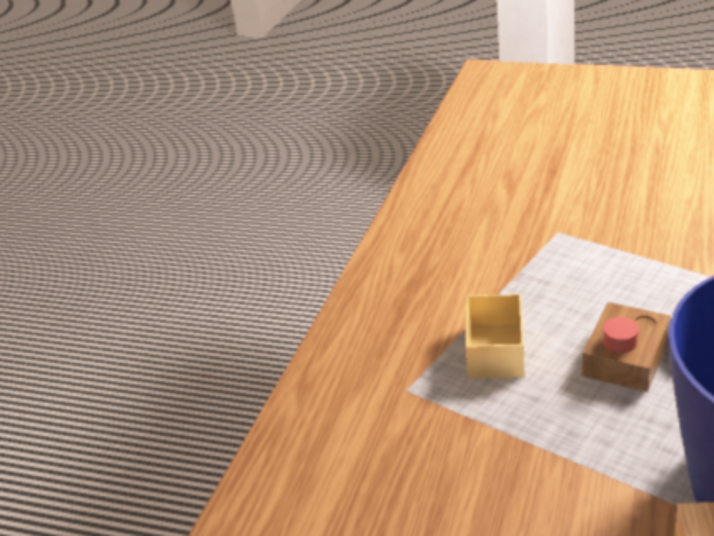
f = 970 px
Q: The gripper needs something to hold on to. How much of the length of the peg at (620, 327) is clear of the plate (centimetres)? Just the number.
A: 1.8
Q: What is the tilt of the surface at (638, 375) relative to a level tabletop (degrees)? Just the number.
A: 89
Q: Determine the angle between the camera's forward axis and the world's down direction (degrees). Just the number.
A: 55
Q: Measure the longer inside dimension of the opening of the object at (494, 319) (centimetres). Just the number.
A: 8.1
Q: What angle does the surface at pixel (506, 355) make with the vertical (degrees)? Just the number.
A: 0
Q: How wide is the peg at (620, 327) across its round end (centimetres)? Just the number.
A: 3.4
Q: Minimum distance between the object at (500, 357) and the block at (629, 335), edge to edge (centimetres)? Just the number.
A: 5.8
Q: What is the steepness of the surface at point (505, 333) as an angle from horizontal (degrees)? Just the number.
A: 1
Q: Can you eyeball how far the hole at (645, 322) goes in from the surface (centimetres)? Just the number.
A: 0.3
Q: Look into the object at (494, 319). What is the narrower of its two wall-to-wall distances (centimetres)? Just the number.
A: 5.5
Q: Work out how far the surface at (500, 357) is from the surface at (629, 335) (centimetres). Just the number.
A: 13.2
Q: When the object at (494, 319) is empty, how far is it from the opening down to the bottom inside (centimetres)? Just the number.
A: 4.1
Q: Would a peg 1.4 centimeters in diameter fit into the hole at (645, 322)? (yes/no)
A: Yes.
